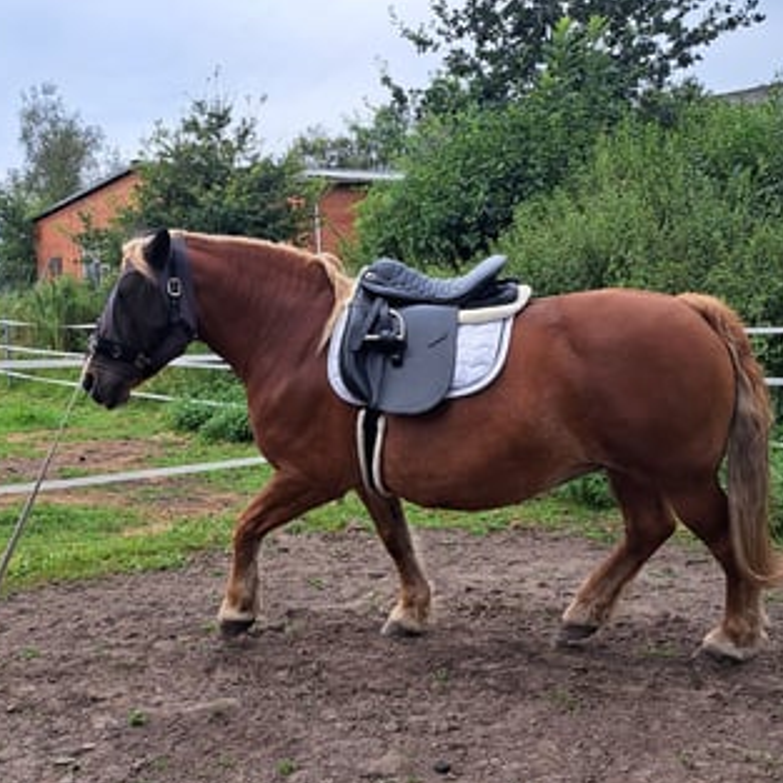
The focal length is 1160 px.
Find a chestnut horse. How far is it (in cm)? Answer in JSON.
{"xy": [486, 441], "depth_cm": 412.4}
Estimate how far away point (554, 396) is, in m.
4.080
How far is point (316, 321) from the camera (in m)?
4.428
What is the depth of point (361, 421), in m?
4.274
